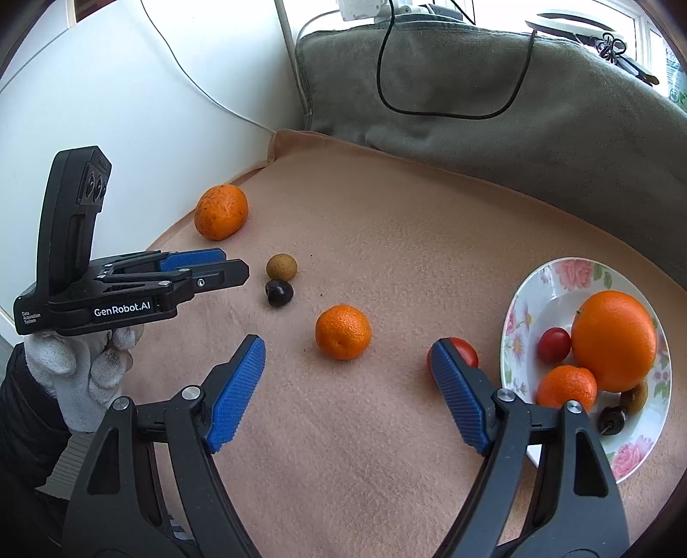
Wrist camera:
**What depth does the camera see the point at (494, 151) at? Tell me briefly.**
Its depth is about 0.215 m.

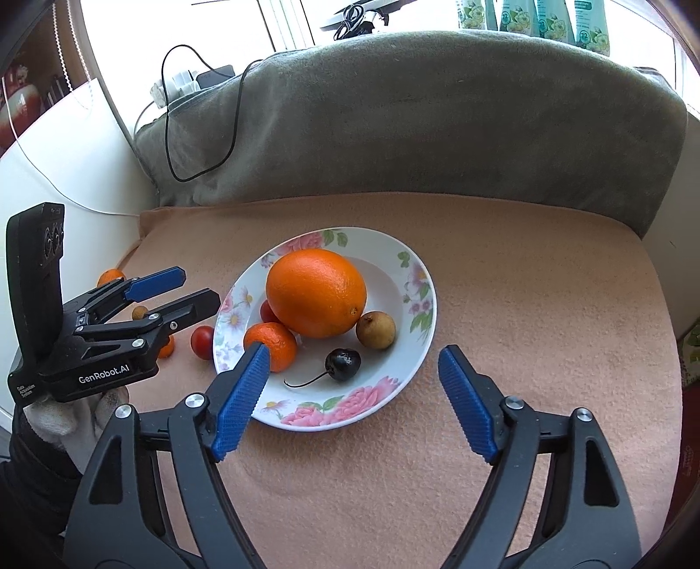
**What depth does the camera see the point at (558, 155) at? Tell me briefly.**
Its depth is about 0.179 m.

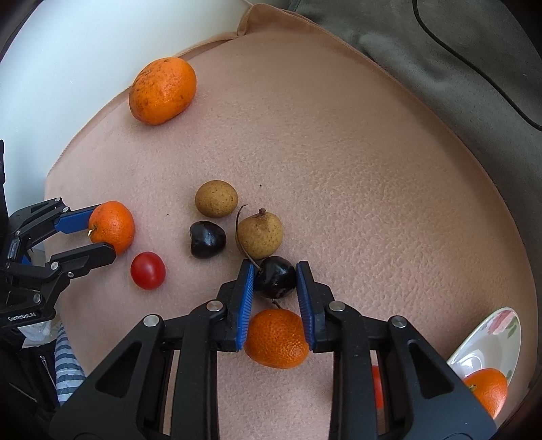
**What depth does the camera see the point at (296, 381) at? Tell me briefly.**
Its depth is about 0.100 m.

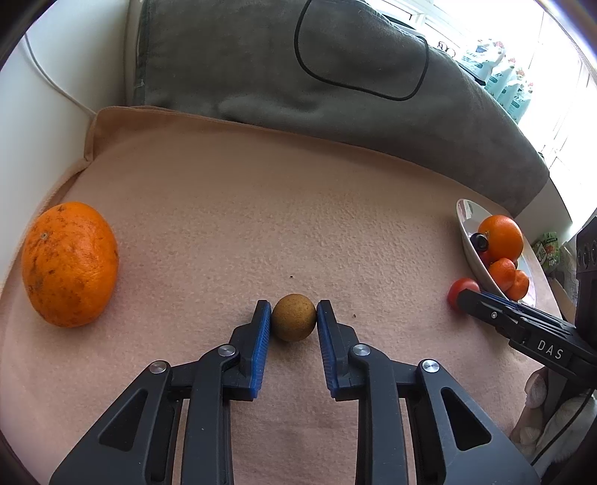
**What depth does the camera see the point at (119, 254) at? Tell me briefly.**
Its depth is about 0.120 m.

